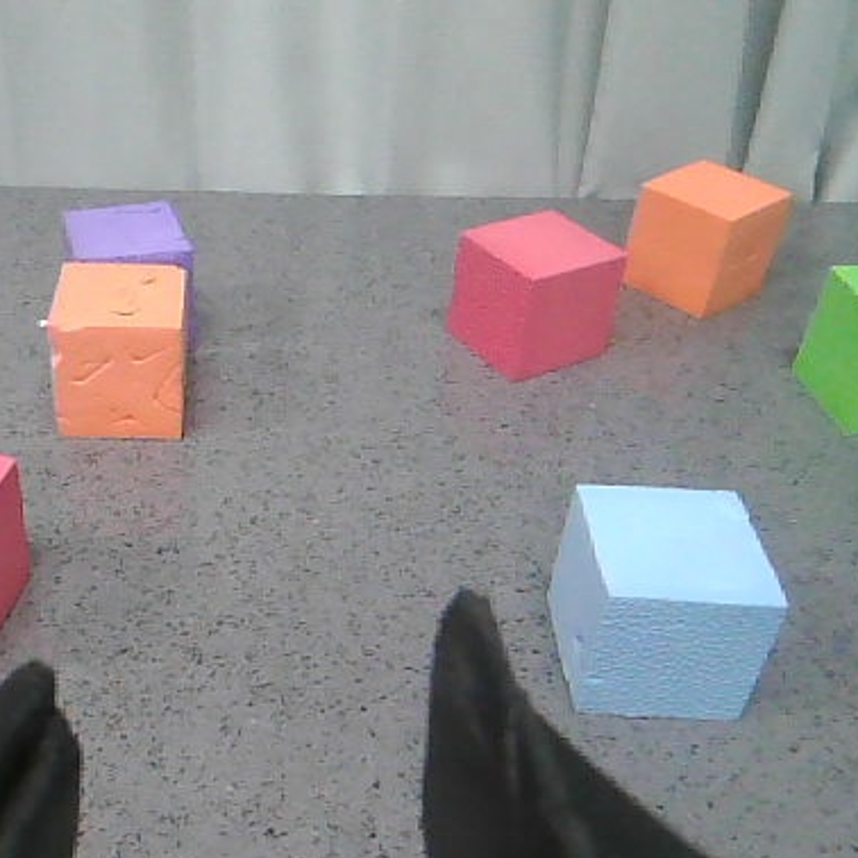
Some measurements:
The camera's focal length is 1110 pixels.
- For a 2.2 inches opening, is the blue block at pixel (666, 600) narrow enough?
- No.
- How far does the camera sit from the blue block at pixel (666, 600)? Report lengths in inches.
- The camera is 14.6 inches from the blue block at pixel (666, 600).
